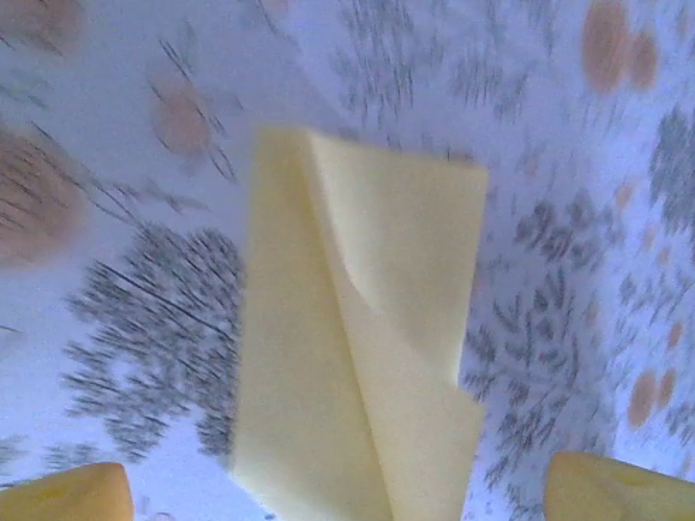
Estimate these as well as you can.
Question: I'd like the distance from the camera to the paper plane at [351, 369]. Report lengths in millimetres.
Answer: 178 mm

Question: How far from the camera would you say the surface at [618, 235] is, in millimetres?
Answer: 293 mm

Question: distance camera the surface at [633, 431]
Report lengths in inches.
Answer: 13.7 in

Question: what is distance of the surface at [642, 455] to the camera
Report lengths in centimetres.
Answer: 36.7 cm

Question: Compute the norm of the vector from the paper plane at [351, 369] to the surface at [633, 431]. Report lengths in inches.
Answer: 10.2 in

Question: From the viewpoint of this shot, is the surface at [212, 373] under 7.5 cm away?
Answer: no

